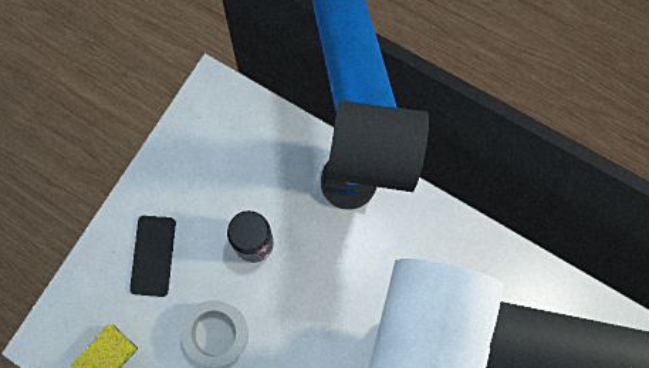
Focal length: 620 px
(1) Which sits further from the lens, the spot at pixel 2,63 or the sponge at pixel 104,357?
A. the sponge at pixel 104,357
B. the spot at pixel 2,63
Solution: B
(2) Which sits closer to the camera, the spot at pixel 595,304 or the spot at pixel 77,137, in this frame?
A. the spot at pixel 77,137
B. the spot at pixel 595,304
Solution: B
(3) How far is the phone at pixel 152,256 from me, looking through this camera?
A. 165.9 centimetres
B. 256.5 centimetres
C. 107.3 centimetres
D. 69.4 centimetres
Solution: C
(4) What distance separates the jar at pixel 250,236 from the camera?
A. 96.6 centimetres
B. 270.4 centimetres
C. 161.6 centimetres
Solution: A
(5) Determine whether the spot at pixel 166,264 is positioned farther from the camera than the spot at pixel 7,277.
A. Yes
B. No
Solution: B
